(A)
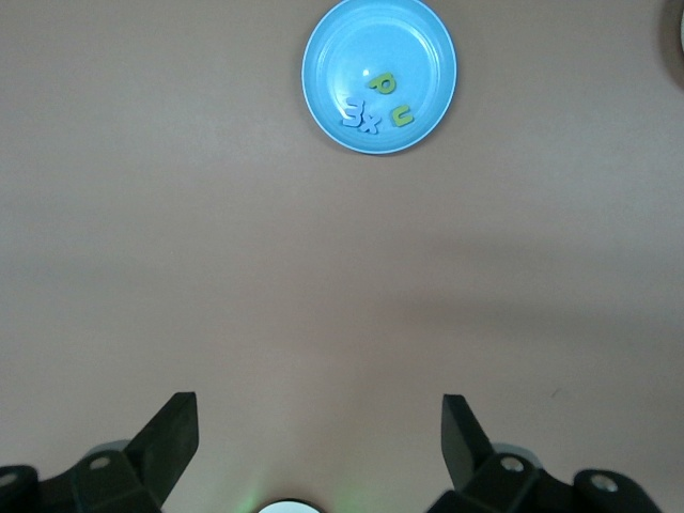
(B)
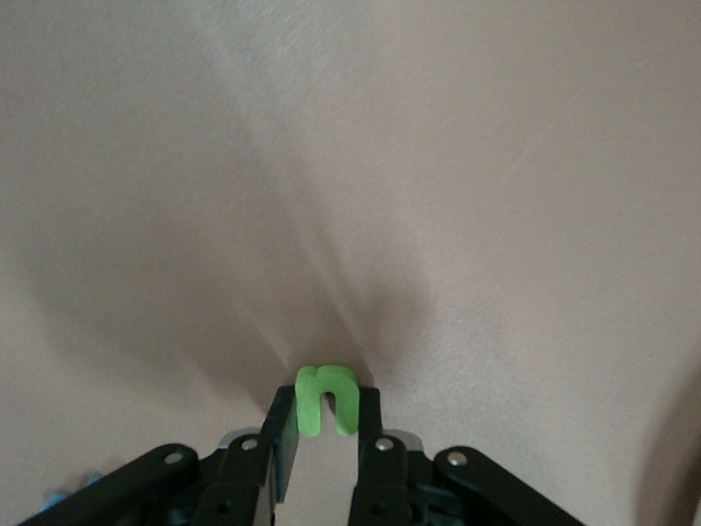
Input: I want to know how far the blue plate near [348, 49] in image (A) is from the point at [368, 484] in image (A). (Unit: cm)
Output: A string stretched from the blue plate near [348, 49] in image (A) to the point at [368, 484] in image (A) would measure 66.2 cm.
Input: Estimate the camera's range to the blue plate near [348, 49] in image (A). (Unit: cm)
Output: The estimated depth of the blue plate near [348, 49] in image (A) from the camera is 54.5 cm.
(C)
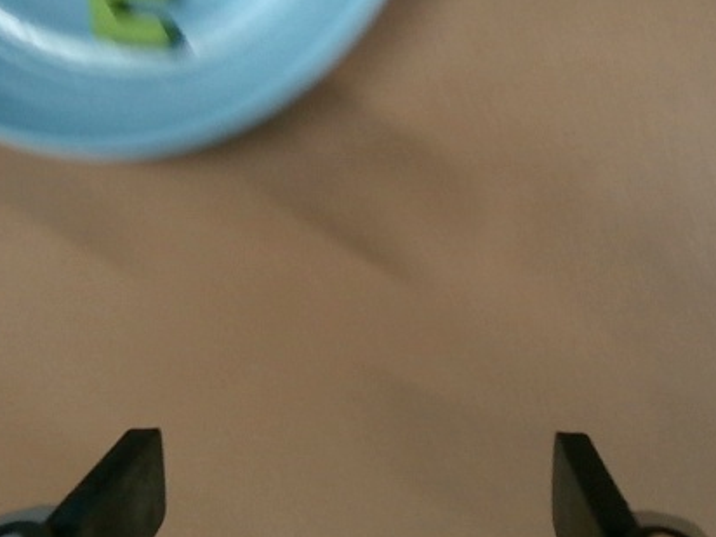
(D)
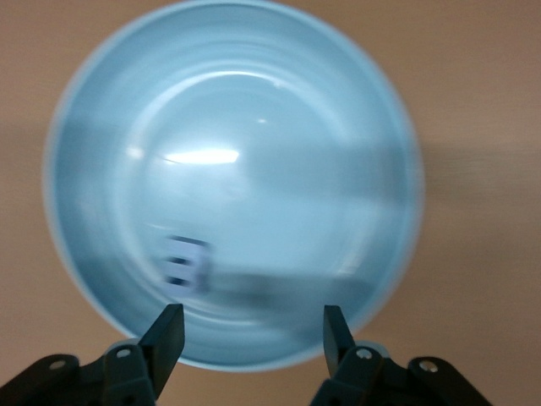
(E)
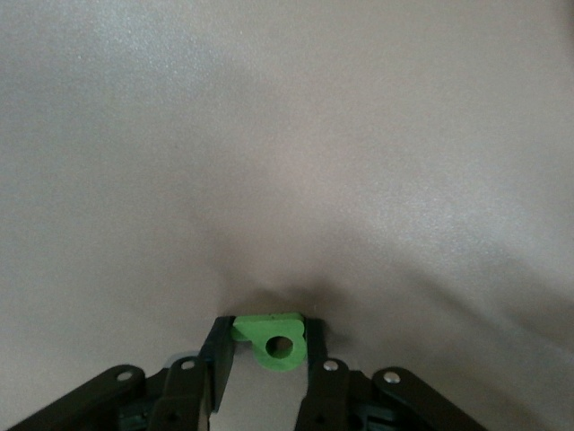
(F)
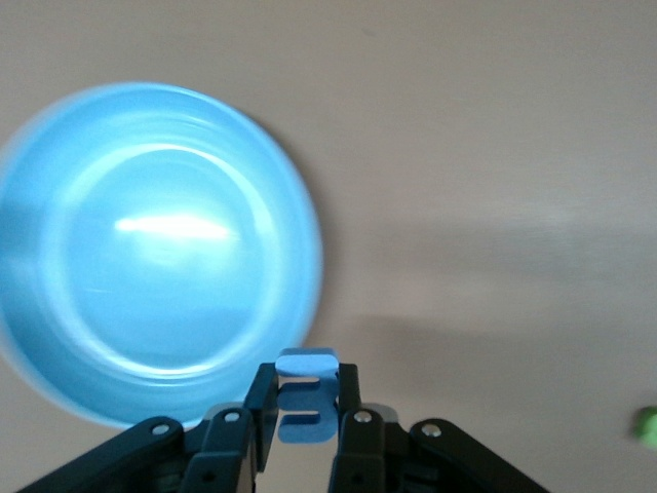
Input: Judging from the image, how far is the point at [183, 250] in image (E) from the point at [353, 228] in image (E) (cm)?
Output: The vector from the point at [183, 250] in image (E) to the point at [353, 228] in image (E) has a length of 7.4 cm.
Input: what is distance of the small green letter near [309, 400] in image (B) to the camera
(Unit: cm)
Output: The small green letter near [309, 400] in image (B) has a depth from the camera of 15.0 cm.
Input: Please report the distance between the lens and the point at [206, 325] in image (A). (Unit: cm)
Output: The camera depth at the point at [206, 325] in image (A) is 63.8 cm.
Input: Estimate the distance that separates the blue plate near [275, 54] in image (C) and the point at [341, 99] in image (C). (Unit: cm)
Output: Measured point to point, the blue plate near [275, 54] in image (C) and the point at [341, 99] in image (C) are 2.7 cm apart.
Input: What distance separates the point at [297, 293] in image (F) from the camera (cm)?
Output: Looking through the camera, the point at [297, 293] in image (F) is about 22.6 cm away.
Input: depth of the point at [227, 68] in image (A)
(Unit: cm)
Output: The camera is separated from the point at [227, 68] in image (A) by 56.3 cm.
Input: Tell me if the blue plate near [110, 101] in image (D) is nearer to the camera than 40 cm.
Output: Yes.
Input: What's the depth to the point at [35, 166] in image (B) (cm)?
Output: The estimated depth of the point at [35, 166] in image (B) from the camera is 13.9 cm.
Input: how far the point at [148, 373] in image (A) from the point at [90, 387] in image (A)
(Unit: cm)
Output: Taking depth into account, the point at [148, 373] in image (A) and the point at [90, 387] in image (A) are 10.4 cm apart.
